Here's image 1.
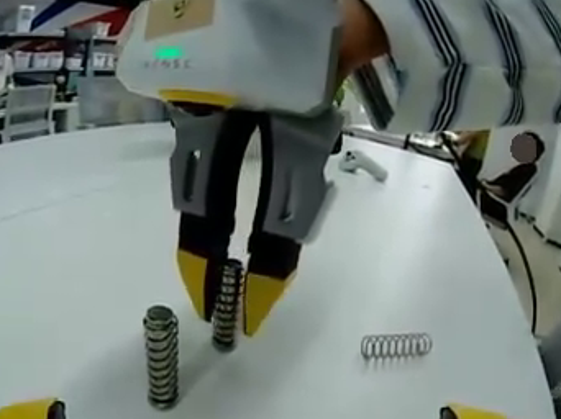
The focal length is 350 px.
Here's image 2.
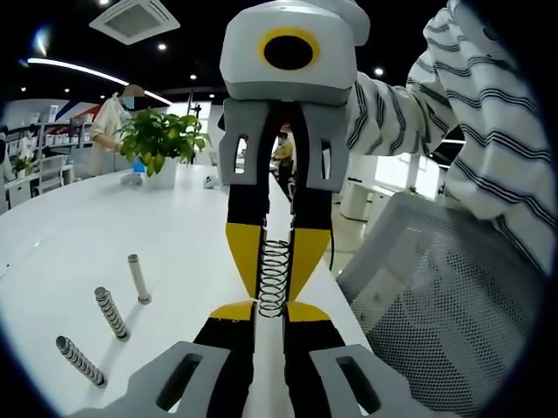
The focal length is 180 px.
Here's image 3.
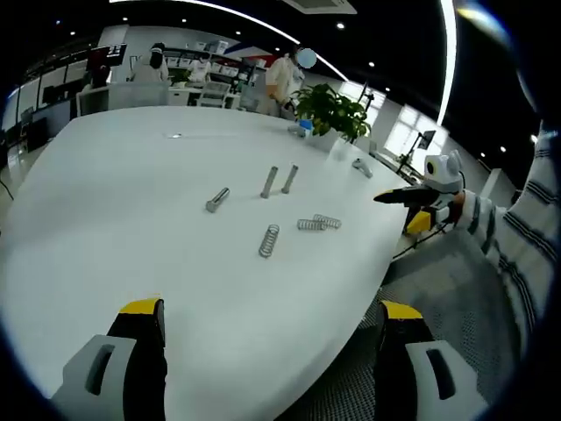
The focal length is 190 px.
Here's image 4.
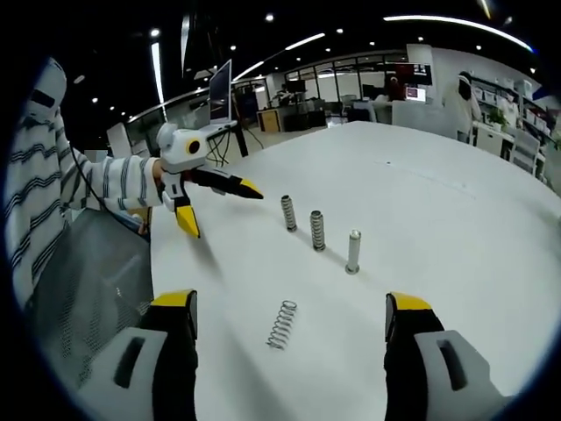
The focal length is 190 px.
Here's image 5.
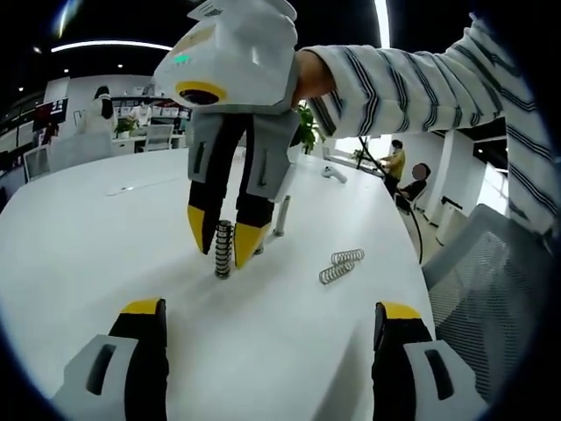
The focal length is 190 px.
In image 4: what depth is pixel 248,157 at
I'd estimate 689 millimetres.
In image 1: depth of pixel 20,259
The camera is 249 millimetres from pixel 20,259.
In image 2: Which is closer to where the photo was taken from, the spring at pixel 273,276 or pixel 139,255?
the spring at pixel 273,276
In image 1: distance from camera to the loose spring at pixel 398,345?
Approximately 223 millimetres.
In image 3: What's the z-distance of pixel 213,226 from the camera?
That's 234 millimetres.
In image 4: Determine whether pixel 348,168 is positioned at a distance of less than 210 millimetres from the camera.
no
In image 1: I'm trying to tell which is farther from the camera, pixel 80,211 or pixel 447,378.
Pixel 80,211 lies farther out.
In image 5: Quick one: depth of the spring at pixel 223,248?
It's roughly 153 millimetres from the lens.
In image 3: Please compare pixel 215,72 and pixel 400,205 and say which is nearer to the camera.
Looks like pixel 400,205.
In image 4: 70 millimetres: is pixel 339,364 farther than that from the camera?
yes
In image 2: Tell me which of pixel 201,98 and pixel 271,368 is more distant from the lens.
Pixel 201,98, by depth.
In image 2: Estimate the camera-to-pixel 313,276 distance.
Around 265 millimetres.
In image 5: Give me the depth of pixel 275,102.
Its depth is about 88 millimetres.
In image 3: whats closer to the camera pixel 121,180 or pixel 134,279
Pixel 134,279 is closer.
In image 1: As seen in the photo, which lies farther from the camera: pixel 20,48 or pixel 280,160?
Pixel 20,48 lies farther out.
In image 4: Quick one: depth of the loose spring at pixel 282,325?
Close to 167 millimetres.
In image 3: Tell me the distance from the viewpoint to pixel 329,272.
Depth: 236 millimetres.
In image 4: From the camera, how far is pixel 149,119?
Looks like 4122 millimetres.
